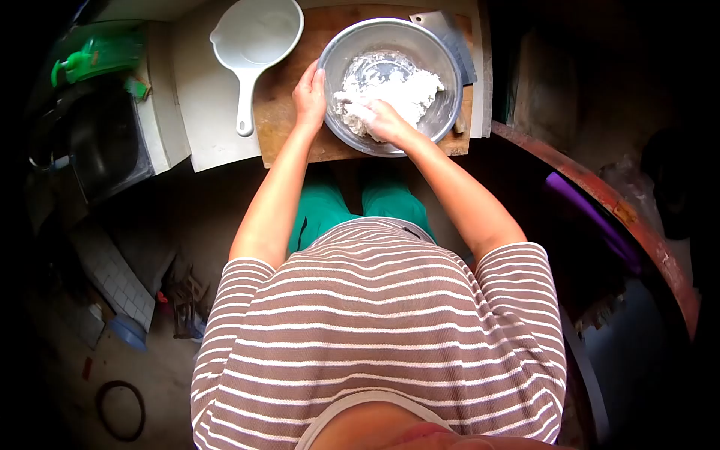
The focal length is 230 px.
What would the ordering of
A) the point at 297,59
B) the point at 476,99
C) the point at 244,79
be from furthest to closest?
1. the point at 476,99
2. the point at 297,59
3. the point at 244,79

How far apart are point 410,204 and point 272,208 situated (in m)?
0.397

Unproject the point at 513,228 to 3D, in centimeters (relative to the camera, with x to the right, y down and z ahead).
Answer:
(23.0, -0.8, 27.9)

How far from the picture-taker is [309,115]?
0.346 metres

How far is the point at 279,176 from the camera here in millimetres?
336

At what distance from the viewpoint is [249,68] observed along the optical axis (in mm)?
304

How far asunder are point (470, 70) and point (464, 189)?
0.341 m

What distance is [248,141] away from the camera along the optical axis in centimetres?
49.4

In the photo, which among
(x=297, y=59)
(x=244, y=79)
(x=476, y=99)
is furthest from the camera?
(x=476, y=99)

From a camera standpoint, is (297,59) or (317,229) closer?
(297,59)

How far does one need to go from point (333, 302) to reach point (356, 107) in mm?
306

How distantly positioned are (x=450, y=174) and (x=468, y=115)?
28.0 centimetres

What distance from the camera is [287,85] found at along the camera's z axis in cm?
40.5

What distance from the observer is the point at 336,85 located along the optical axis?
0.406m

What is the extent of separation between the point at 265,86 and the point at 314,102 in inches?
6.56

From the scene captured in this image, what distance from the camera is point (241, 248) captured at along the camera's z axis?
0.302m

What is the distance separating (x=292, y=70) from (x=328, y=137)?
18.2 cm

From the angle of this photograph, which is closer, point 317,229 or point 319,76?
point 319,76

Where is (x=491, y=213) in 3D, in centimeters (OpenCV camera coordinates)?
(19.6, -3.1, 29.1)

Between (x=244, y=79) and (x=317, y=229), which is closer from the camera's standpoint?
(x=244, y=79)

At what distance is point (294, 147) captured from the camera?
343mm

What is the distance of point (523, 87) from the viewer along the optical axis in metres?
0.490

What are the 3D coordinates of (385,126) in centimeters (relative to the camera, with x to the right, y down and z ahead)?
(4.7, -16.8, 32.8)
